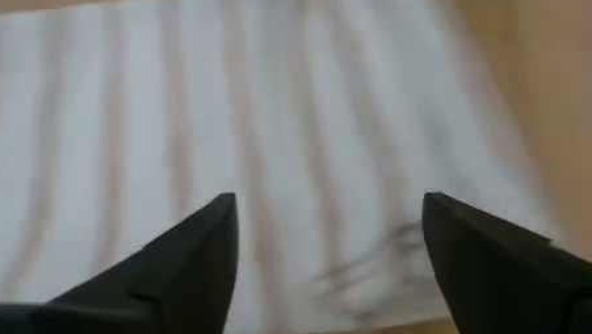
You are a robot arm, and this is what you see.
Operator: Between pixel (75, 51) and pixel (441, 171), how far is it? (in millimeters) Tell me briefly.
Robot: A string stretched from pixel (441, 171) to pixel (75, 51) would measure 208 mm.
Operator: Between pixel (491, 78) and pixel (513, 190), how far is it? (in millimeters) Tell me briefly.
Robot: A string stretched from pixel (513, 190) to pixel (491, 78) would measure 63 mm.
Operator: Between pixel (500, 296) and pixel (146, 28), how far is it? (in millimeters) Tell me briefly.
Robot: A string stretched from pixel (146, 28) to pixel (500, 296) would measure 229 mm.
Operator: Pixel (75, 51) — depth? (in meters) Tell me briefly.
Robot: The distance between the lens and pixel (75, 51) is 0.235 m.
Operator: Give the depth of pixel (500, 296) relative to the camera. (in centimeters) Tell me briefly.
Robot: Pixel (500, 296) lies at roughly 7.5 cm from the camera.
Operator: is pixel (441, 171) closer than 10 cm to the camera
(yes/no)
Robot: No.
